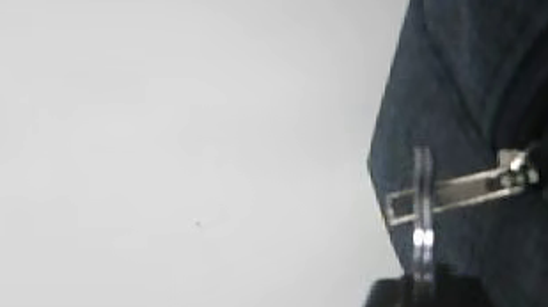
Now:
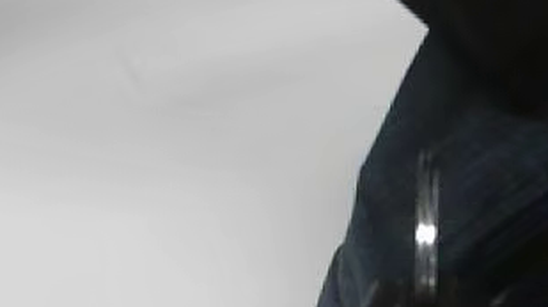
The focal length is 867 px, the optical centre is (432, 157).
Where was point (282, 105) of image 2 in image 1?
out of view
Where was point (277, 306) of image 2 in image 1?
[336, 101]
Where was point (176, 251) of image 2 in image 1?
[218, 41]
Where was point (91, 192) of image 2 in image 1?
out of view
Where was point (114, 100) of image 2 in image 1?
out of view
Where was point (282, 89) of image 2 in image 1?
out of view
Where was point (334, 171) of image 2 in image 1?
out of view
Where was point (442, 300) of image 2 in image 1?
on the gripper
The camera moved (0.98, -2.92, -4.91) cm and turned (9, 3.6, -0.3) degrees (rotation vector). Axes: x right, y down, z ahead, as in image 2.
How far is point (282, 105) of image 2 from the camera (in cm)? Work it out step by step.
Same point in image 1: out of view, so can't triangulate
Depth by eye ≈ 40.6 cm
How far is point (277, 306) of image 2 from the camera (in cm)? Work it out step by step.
Same point in image 1: (336, 101)
Lens distortion: small
Without the rotation = (336, 101) rotated by (-9, -3.6, 0.3) degrees = (280, 237)
Shift in y = 237 − 306 = -69 px
Pixels from centre = 237 − 157 = 80 px
Depth = (focal length × move down − pixels from centre × move ahead) / shift = (867 × (-2.92) − 80 × (-4.91)) / (-69) = (-2531.64 − (-392.8)) / (-69) = -2138.84 / (-69) = 31.0 cm
